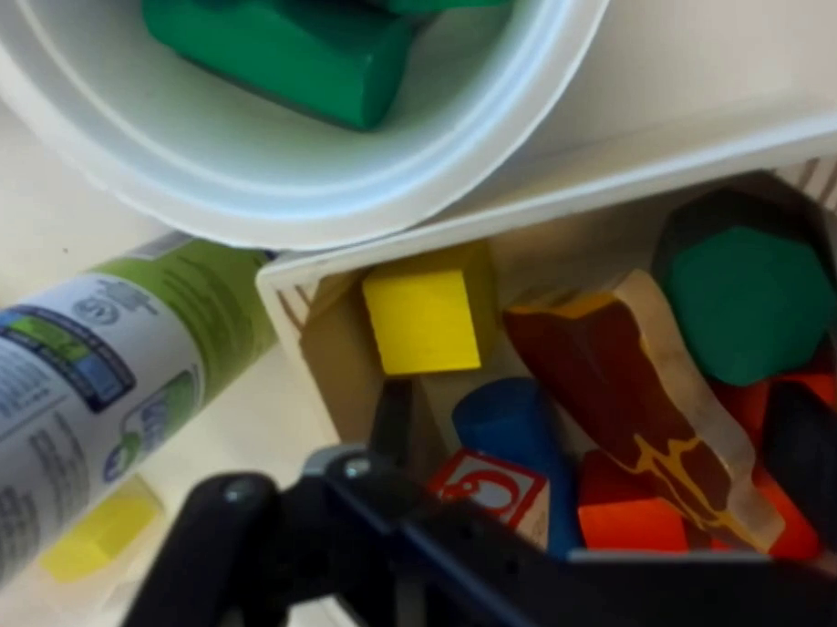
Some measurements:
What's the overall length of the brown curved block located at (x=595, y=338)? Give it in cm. 8.1cm
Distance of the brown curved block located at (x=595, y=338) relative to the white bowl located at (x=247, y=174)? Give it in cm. 9.1cm
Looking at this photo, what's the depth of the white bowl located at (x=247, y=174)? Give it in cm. 15.4cm
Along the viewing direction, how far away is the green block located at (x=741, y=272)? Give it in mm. 153mm
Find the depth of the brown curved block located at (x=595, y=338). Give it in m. 0.164m
